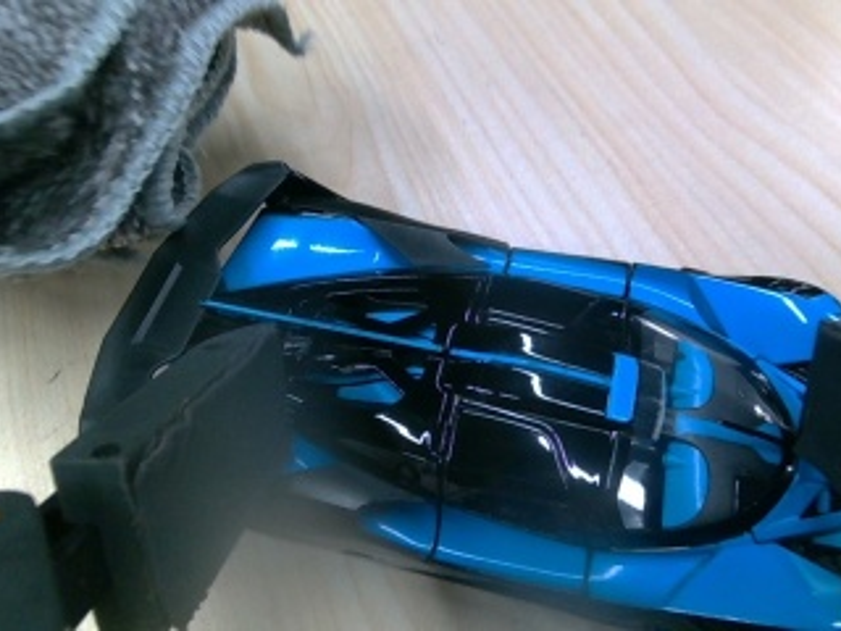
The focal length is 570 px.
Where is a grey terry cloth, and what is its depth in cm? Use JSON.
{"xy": [98, 103], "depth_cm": 10.6}
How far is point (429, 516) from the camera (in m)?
0.091
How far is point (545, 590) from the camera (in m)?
0.089
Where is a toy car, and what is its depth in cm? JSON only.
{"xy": [545, 400], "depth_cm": 9.0}
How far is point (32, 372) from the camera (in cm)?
13.5
